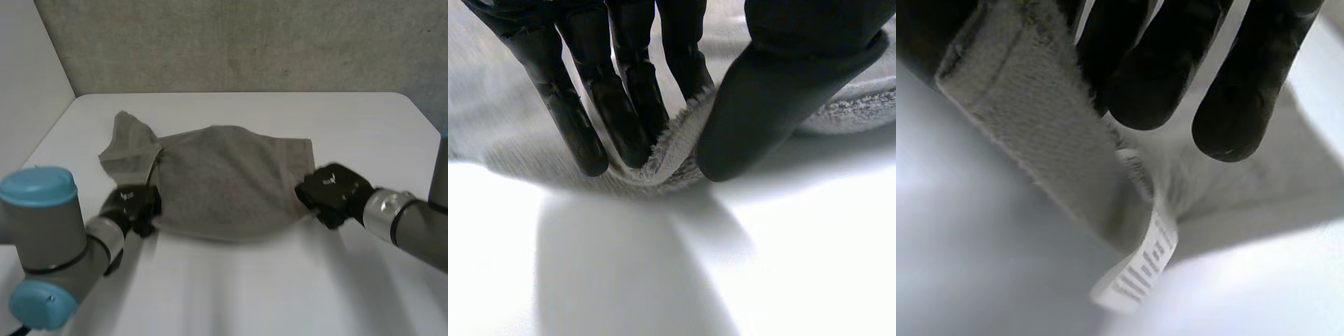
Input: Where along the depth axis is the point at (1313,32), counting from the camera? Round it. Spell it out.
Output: Sixty-two centimetres
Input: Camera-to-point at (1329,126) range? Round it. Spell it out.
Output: Forty-nine centimetres
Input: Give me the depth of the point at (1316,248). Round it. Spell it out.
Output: Thirty-six centimetres
